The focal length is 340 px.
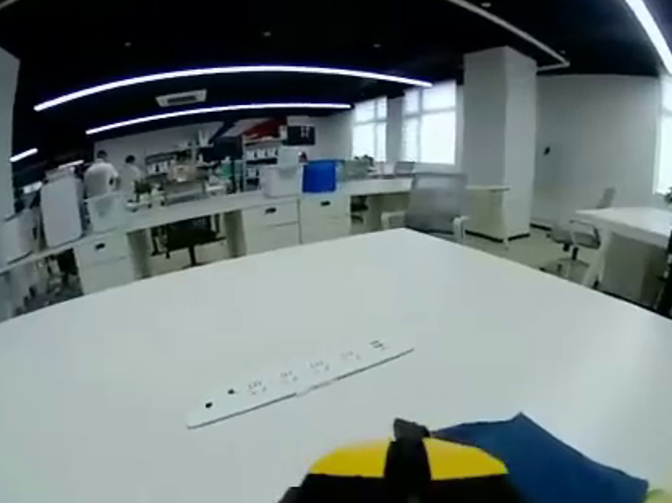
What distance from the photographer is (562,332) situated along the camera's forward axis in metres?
0.42

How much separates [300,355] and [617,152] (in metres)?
4.69

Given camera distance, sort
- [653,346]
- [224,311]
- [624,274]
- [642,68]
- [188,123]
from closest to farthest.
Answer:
1. [653,346]
2. [224,311]
3. [624,274]
4. [642,68]
5. [188,123]

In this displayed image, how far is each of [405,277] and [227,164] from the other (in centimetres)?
532.9

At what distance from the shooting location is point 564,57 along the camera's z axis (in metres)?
3.26

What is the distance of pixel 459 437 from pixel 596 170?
471.5 centimetres

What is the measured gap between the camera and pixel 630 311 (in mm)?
454

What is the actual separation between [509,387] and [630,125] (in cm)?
463.5

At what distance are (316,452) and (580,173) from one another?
191.47 inches

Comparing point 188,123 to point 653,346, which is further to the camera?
point 188,123

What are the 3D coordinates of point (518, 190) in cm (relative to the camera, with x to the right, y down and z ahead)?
(227.7, -85.3, 386.4)

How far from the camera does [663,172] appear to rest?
2.60 meters

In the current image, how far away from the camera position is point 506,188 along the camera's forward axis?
3449mm

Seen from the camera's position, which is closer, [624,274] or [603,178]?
[624,274]

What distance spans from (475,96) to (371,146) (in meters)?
2.97

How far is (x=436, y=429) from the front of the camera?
11.14 inches

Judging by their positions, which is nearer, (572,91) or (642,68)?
(642,68)

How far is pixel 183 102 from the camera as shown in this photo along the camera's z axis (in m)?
5.38

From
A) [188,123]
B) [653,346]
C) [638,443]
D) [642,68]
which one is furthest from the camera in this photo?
[188,123]

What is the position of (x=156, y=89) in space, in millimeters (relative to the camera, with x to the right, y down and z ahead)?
(-3161, -2802, 4768)

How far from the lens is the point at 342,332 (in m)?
0.49

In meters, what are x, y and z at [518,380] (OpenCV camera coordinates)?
(0.209, 0.148, 0.333)

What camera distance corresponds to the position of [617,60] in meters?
2.67
